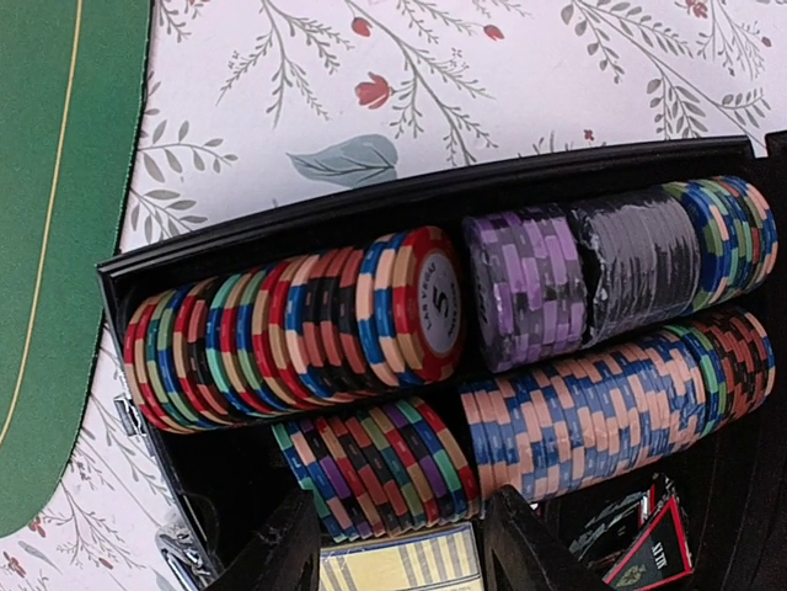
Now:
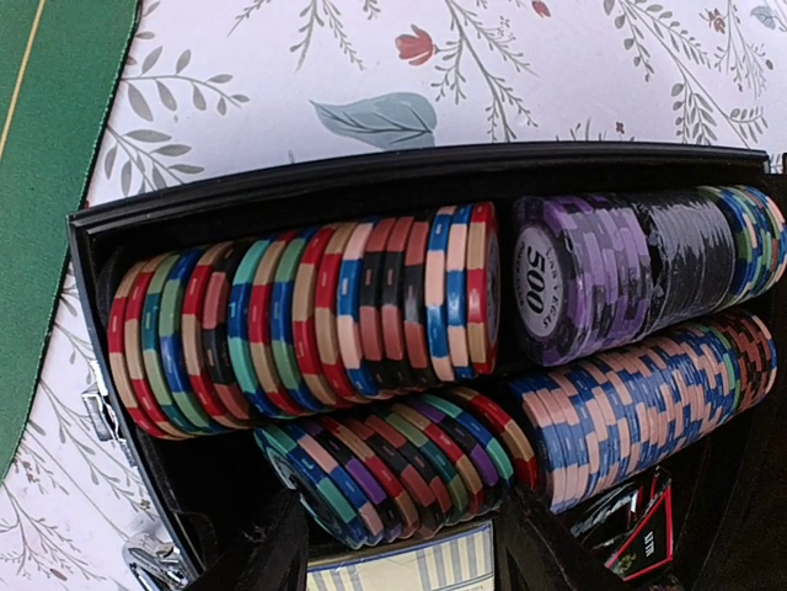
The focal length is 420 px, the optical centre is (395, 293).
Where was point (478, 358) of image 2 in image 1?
[414, 365]
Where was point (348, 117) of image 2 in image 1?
[319, 163]
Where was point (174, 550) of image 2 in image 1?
[188, 532]
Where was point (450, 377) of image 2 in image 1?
[394, 382]
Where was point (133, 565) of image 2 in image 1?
[164, 551]
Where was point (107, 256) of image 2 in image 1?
[124, 294]
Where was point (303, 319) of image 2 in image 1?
[258, 333]
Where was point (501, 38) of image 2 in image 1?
[454, 69]
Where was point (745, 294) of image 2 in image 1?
[726, 290]
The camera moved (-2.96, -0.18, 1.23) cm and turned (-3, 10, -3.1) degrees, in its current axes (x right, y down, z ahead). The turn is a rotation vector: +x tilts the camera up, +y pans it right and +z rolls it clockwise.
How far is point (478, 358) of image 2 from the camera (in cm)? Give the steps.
In image 1: (414, 365)
Lens distortion: small
Without the rotation = (414, 365) rotated by (3, -10, 3.1) degrees = (337, 342)
Shift in x = 337 - 478 = -141 px
Pixels from centre = 337 - 395 = -58 px
Depth = (focal length * move right - pixels from centre * move ahead) / shift = (420 * (-2.96) - (-58) * 1.23) / (-141) = (-1243.2 - (-71.34)) / (-141) = -1171.86 / (-141) = 8.3 cm
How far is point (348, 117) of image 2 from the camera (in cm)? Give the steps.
In image 1: (319, 163)
Lens distortion: too large to triangulate
Depth ≈ 10.3 cm
